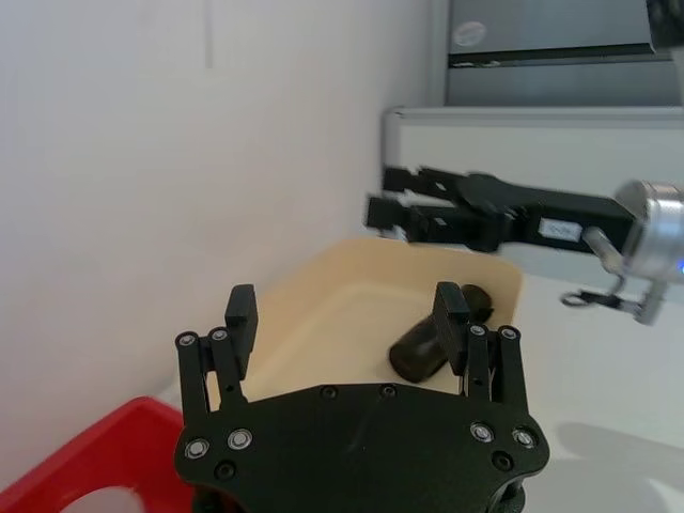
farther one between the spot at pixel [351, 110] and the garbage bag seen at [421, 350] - The spot at pixel [351, 110].
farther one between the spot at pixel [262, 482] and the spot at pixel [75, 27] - The spot at pixel [75, 27].
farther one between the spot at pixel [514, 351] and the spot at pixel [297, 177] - The spot at pixel [297, 177].
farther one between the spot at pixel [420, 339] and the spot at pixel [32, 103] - The spot at pixel [420, 339].
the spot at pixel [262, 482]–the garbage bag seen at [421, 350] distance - 36 cm.
